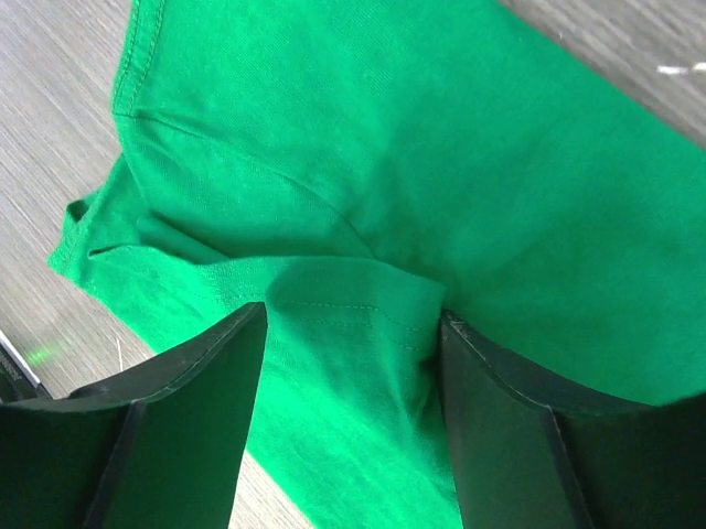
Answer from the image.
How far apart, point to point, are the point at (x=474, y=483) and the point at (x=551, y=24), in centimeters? 11.8
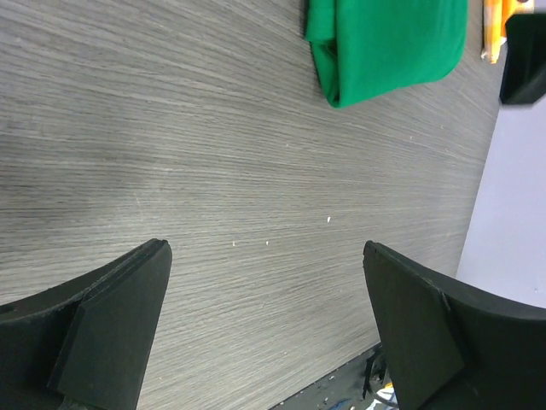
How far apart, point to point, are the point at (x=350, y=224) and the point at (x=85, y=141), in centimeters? 26.1
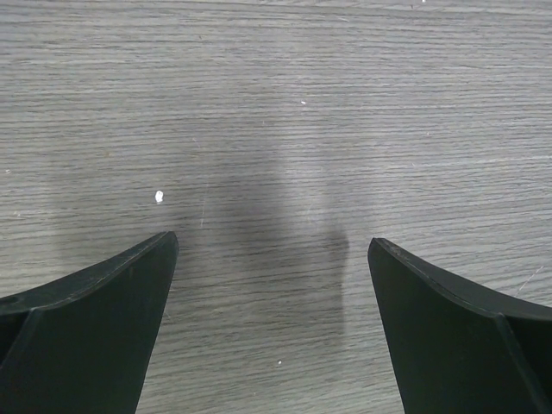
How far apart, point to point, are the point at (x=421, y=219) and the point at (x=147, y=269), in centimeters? 13.7
